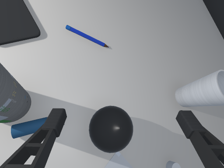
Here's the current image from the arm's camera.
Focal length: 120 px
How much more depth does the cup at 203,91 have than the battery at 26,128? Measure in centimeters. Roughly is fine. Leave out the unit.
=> 8
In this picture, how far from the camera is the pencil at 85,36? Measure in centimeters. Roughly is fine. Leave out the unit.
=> 26
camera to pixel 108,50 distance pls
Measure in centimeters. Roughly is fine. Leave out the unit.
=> 28
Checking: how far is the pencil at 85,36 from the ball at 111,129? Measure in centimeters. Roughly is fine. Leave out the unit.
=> 20
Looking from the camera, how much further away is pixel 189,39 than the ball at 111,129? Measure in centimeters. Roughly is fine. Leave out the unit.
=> 27
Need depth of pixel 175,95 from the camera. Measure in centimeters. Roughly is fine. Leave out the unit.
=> 32
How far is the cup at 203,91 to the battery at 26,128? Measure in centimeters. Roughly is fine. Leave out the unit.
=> 32
